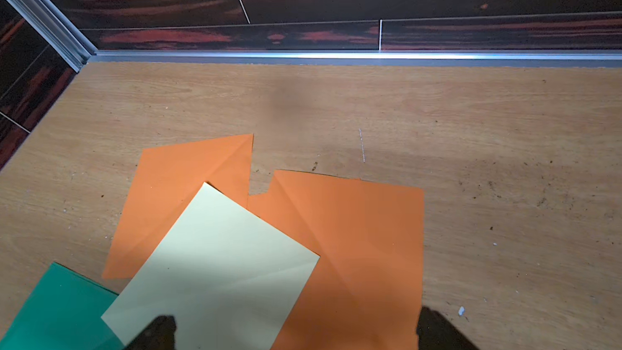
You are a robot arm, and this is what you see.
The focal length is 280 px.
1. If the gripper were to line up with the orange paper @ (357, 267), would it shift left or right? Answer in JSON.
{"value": "right"}
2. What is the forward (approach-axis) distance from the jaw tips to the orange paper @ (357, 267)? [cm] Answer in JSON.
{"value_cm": 16.5}
